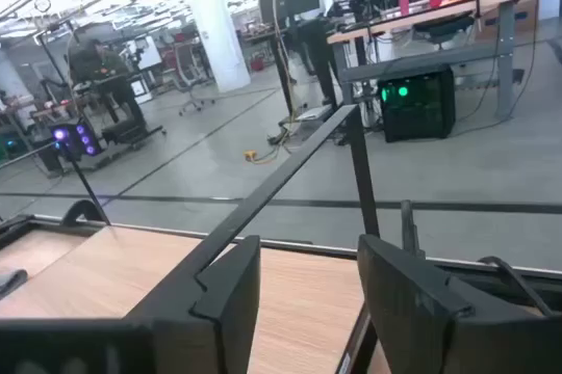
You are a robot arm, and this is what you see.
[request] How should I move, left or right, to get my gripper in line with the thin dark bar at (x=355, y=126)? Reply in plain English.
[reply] The thin dark bar at (x=355, y=126) is positioned to the gripper's right.
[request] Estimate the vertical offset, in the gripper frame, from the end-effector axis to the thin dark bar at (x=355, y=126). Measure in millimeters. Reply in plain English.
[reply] In the tool frame, the up-or-down offset from the tool line to the thin dark bar at (x=355, y=126) is 16 mm up.
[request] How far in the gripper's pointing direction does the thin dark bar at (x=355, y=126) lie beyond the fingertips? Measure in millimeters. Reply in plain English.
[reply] Measured along the approach axis, the fingertips are short of the thin dark bar at (x=355, y=126) by 130 mm.
